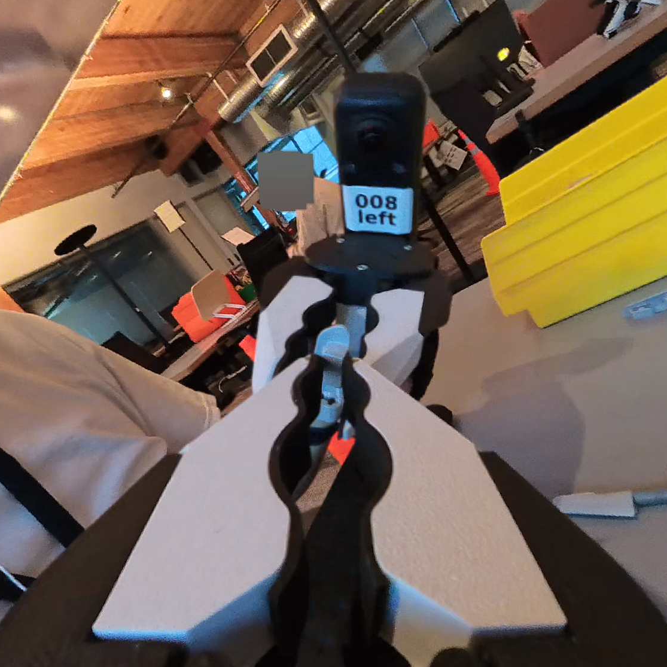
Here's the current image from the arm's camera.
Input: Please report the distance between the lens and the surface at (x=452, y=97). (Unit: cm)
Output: 207.4 cm
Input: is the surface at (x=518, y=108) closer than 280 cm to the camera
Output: Yes
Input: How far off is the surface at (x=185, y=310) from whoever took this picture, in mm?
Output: 3296 mm
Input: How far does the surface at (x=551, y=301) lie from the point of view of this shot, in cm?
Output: 42.1 cm
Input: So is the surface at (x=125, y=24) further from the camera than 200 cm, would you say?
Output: Yes
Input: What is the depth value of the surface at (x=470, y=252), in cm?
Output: 383.0 cm
